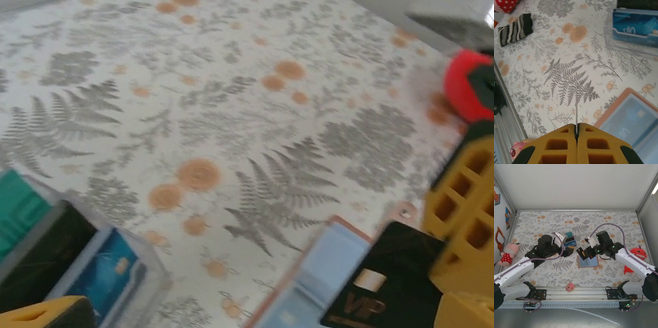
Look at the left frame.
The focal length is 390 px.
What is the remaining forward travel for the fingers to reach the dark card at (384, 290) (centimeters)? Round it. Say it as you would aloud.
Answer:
five centimetres
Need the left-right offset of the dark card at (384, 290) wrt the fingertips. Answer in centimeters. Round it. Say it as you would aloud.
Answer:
five centimetres right
